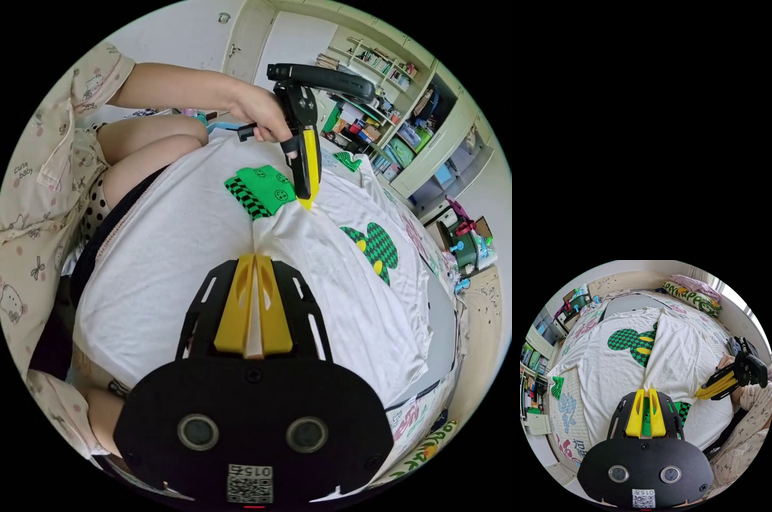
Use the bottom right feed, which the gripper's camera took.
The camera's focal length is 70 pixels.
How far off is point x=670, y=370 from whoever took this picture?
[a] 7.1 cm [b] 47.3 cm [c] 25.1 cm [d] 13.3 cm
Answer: c
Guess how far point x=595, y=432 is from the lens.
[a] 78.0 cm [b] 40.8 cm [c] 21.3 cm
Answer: c
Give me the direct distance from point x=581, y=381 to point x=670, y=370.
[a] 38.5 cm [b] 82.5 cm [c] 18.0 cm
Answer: a
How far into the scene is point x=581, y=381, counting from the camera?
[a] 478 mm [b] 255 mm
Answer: b
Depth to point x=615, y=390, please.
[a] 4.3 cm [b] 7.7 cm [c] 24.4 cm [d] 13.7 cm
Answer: c
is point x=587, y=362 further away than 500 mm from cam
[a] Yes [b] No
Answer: b
